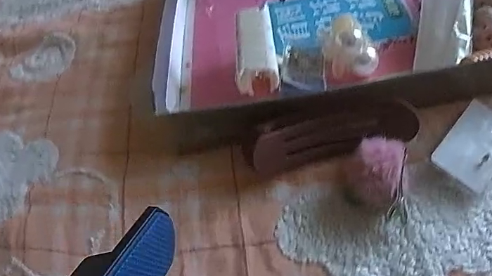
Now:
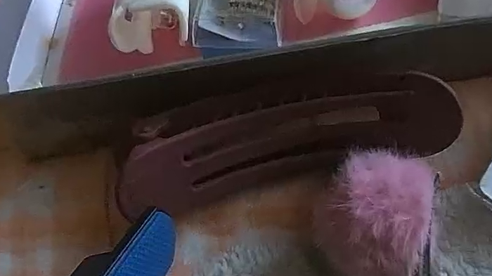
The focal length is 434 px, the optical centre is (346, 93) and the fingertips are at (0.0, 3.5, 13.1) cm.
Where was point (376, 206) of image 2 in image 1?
[374, 158]
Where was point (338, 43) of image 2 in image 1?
[357, 88]
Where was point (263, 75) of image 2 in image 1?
[317, 103]
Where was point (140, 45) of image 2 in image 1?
[248, 90]
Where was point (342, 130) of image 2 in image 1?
[359, 129]
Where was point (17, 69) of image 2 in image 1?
[168, 103]
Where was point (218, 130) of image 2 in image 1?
[298, 129]
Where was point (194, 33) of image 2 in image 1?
[279, 84]
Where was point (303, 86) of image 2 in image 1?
[339, 108]
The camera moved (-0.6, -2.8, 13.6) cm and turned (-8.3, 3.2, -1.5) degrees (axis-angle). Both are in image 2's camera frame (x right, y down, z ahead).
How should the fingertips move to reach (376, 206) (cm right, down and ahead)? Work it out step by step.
Match in image 1: (374, 158)
Lens distortion: small
Without the rotation = (374, 158) rotated by (8.3, -3.2, 1.5) degrees = (349, 95)
Disparity in y = 95 - 206 = -111 px
Pixels from centre = 95 - 93 = 2 px
Depth = (focal length * move down - pixels from centre * move ahead) / disparity = (434 * (-2.8) - 2 * 13.6) / (-111) = (-1215.2 - 27.2) / (-111) = -1242.4 / (-111) = 11.2 cm
Right of the camera = (x - centre x) * depth / focal length = (376 - 346) * 11.2 / 434 = 0.8 cm
Down from the camera = (y - centre y) * depth / focal length = (206 - 93) * 11.2 / 434 = 2.9 cm
Offset = (right, down, depth) - fingertips = (0.8, 2.9, 11.2) - (0.0, 3.5, 13.1) = (0.8, -0.6, -1.9) cm
Is that point where the fingertips would close? yes
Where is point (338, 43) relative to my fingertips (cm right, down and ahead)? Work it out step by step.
Match in image 1: (357, 88)
Lens distortion: too large to triangulate
Estimated depth: about 12.2 cm
Right of the camera = (x - centre x) * depth / focal length = (338 - 346) * 12.2 / 434 = -0.2 cm
Down from the camera = (y - centre y) * depth / focal length = (43 - 93) * 12.2 / 434 = -1.4 cm
Offset = (right, down, depth) - fingertips = (-0.2, -1.4, 12.2) - (0.0, 3.5, 13.1) = (-0.2, -4.9, -0.9) cm
Is that point where the fingertips would close? no
